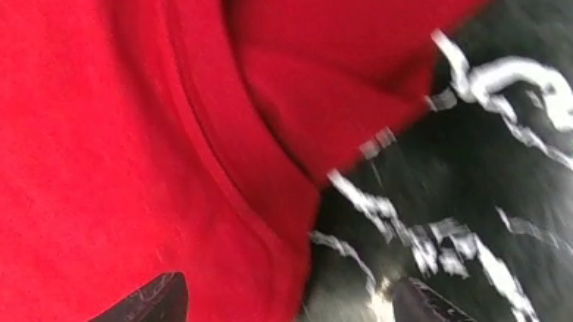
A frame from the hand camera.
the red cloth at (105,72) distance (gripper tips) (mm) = 85
